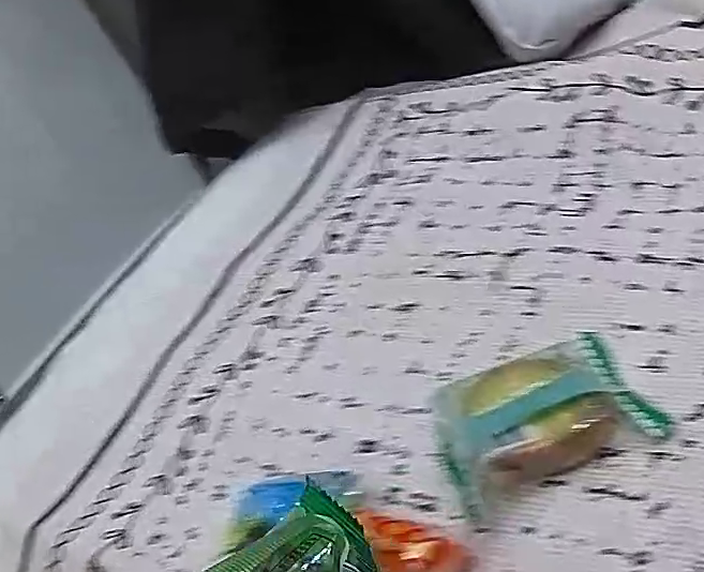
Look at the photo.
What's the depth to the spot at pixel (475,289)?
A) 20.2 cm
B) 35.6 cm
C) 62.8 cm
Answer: B
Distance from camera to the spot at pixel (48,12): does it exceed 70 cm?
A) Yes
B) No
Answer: A
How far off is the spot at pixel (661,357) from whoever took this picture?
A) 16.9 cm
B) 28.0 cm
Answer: B
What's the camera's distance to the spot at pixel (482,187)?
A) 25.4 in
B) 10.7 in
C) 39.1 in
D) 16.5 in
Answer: D
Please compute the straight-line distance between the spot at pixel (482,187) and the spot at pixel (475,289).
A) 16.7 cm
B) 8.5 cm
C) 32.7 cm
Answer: B
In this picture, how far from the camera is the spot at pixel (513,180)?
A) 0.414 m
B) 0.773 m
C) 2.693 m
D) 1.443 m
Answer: A
